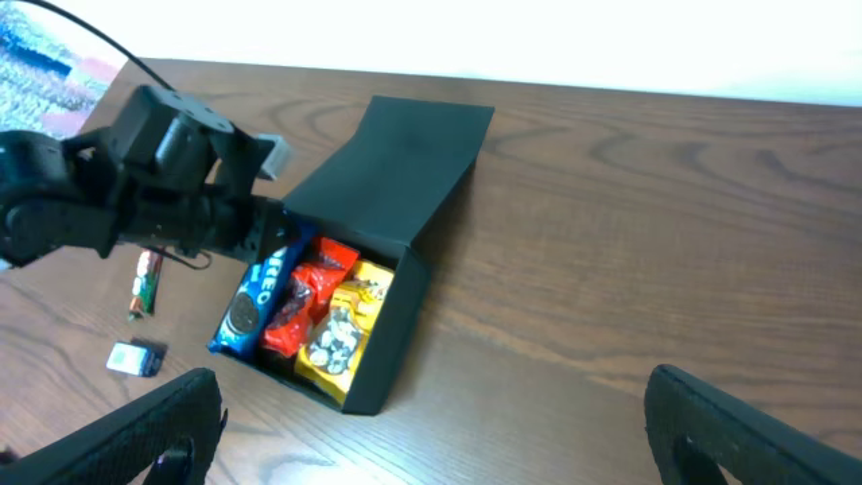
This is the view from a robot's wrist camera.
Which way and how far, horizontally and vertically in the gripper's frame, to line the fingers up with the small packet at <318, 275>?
131 mm left, 182 mm down

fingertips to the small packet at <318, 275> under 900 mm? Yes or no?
Yes

